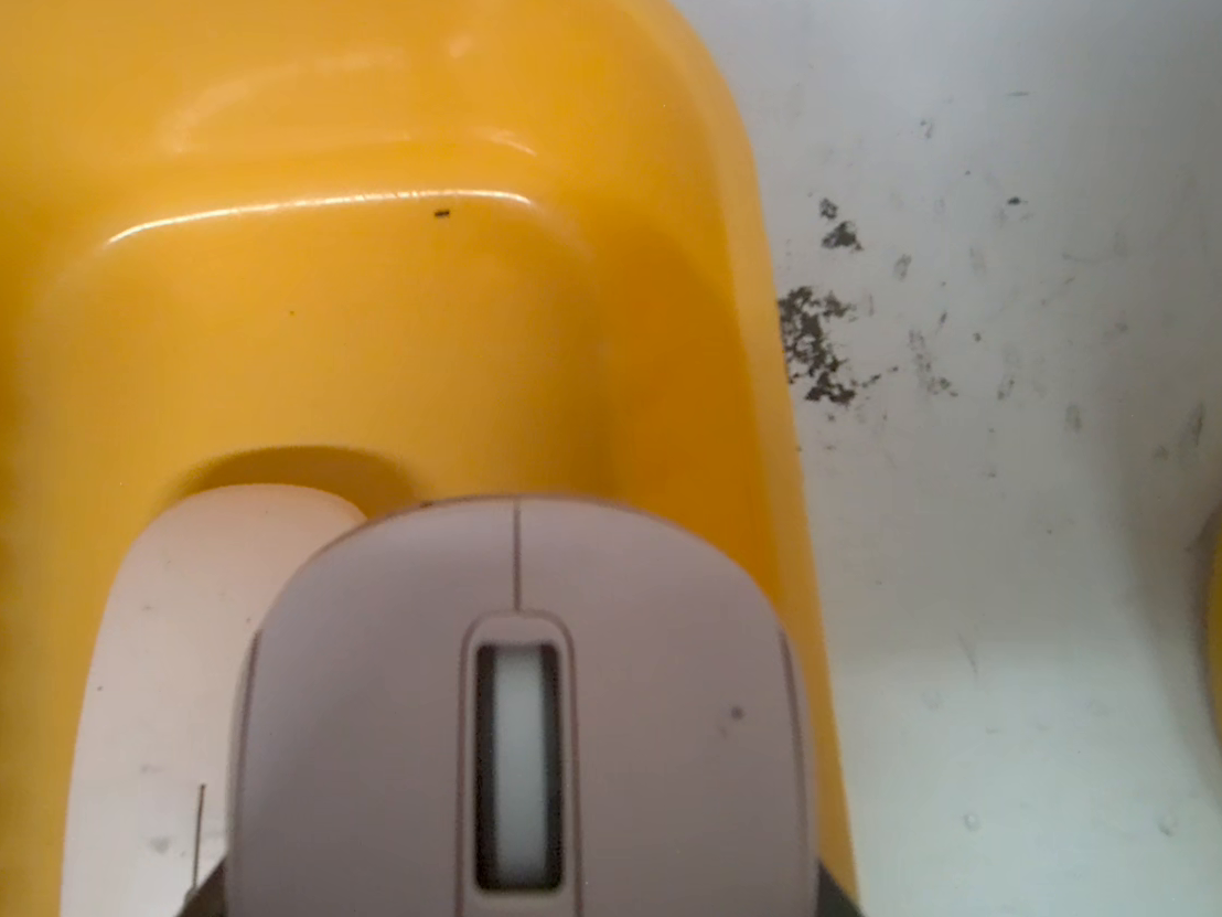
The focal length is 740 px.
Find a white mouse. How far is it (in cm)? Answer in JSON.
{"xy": [522, 860], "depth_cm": 6.8}
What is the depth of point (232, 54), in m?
0.137
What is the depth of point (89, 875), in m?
0.129
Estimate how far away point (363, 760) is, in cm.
7.0
